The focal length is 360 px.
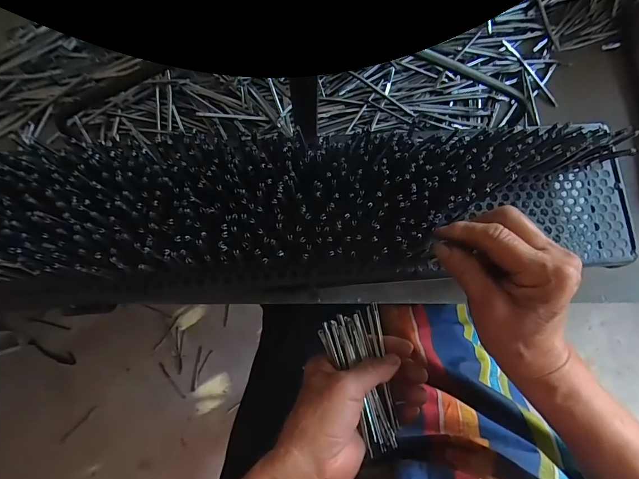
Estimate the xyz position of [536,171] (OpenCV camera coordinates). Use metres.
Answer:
(0.213, -0.066, 0.340)

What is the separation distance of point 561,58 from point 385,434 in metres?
0.489

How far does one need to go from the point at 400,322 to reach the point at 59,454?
3.088 ft

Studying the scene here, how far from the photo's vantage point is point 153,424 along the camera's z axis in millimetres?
896

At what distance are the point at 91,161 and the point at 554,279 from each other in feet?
1.122

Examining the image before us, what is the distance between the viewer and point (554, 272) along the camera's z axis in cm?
20.7

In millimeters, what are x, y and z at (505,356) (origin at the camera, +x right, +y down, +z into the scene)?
(125, 78, 234)

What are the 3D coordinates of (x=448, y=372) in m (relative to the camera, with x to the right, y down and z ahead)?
(0.135, 0.138, 0.367)

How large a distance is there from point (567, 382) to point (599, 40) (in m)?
0.452

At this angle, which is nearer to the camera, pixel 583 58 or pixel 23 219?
pixel 23 219

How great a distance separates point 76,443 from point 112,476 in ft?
0.385

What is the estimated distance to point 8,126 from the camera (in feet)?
1.385

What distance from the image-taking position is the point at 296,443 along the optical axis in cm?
24.6

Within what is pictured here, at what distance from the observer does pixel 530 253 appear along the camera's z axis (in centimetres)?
21.6

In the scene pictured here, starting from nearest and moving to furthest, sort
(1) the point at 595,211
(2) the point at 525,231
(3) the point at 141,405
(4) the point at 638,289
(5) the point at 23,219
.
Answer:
1. (2) the point at 525,231
2. (5) the point at 23,219
3. (1) the point at 595,211
4. (4) the point at 638,289
5. (3) the point at 141,405

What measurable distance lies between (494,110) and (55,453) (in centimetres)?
115.6

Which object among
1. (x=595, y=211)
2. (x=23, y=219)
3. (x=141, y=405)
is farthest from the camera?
(x=141, y=405)

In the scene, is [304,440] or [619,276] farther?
[619,276]

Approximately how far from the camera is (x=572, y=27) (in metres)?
0.449

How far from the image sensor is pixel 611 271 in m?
0.410

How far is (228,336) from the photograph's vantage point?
36.18 inches

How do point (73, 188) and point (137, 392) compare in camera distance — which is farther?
point (137, 392)

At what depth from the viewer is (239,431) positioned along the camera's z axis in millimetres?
411
